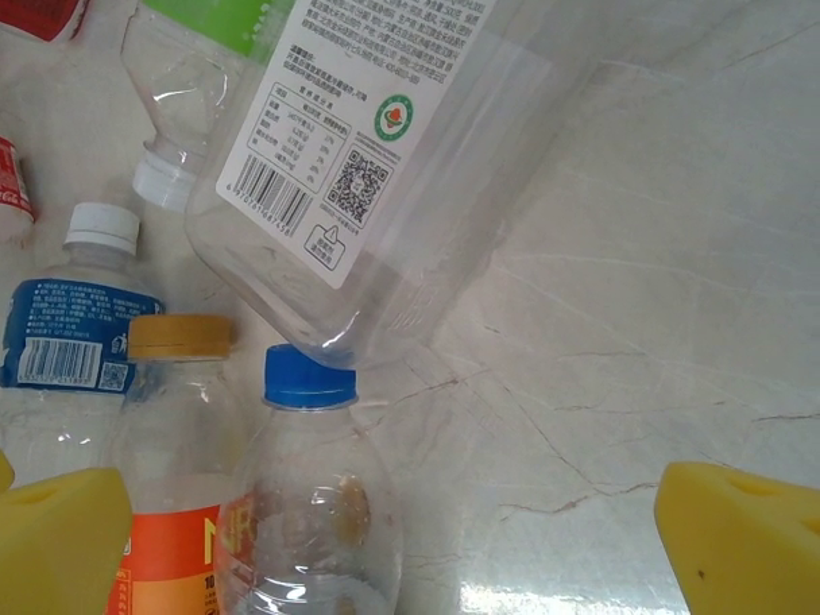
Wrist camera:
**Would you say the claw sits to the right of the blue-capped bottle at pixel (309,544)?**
yes

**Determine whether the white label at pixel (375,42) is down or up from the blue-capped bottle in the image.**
up

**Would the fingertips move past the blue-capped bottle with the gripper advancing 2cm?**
no

